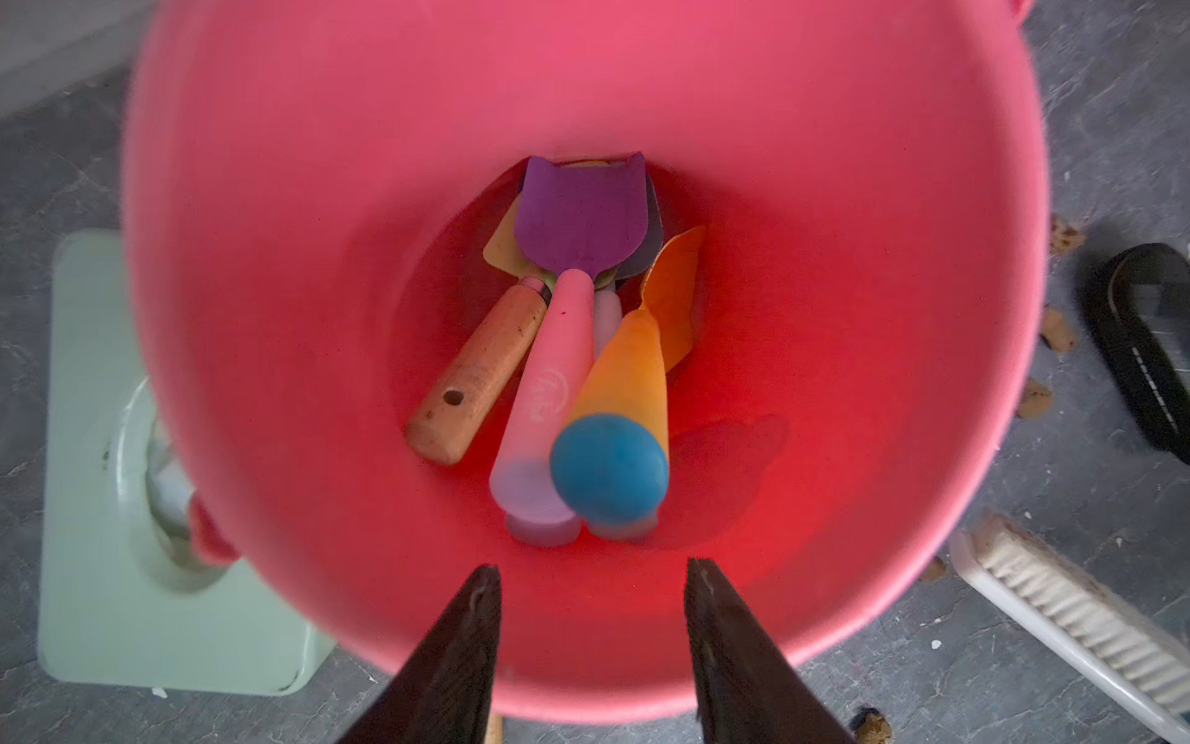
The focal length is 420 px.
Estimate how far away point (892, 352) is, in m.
0.127
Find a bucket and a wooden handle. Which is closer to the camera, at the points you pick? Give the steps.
Bucket: pixel (336, 132), depth ~ 11.1 cm
Wooden handle: pixel (444, 425), depth ~ 14.0 cm
Depths: 11.1 < 14.0
Answer: bucket
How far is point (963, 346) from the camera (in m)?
0.109
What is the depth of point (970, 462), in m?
0.101
